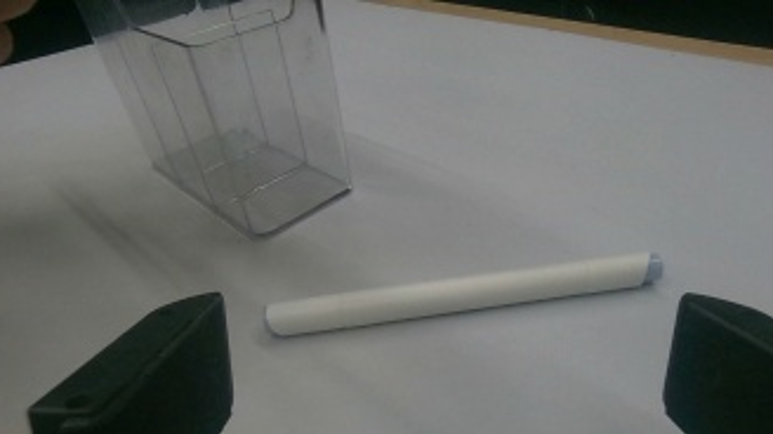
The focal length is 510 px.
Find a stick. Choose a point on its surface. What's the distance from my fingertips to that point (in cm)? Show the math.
Where the fingertips would meet: at (433, 312), depth ~ 11.2 cm
Stick: at (460, 291), depth ~ 18.4 cm
Ahead = object depth - fingertip depth = 18.4 - 11.2 = 7.2 cm
Right of the fingertips ~ 1.6 cm
Down from the fingertips ~ -0.3 cm
Total distance = sqrt(ahead**2 + right**2 + down**2) = sqrt(7.2**2 + 1.6**2 + (-0.3)**2) = 7.4 cm
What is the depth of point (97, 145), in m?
0.342
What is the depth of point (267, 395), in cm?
16.9
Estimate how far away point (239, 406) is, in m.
0.167
